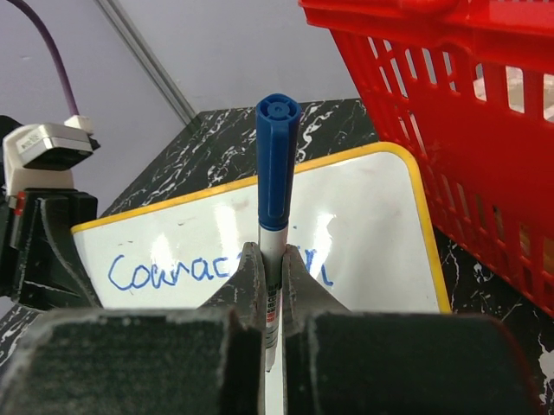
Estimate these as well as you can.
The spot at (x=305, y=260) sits 21.6 centimeters from the camera.
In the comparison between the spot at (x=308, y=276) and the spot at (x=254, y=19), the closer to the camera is the spot at (x=308, y=276).
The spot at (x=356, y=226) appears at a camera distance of 20.4 centimeters.
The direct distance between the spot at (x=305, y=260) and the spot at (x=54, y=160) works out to 23.2 centimeters.
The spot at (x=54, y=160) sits 28.6 centimeters from the camera.
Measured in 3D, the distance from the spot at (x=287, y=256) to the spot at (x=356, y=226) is 9.0 centimeters.
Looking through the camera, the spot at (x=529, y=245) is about 20.5 centimeters away.
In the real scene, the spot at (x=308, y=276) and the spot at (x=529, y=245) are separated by 17.5 centimeters, point to point.
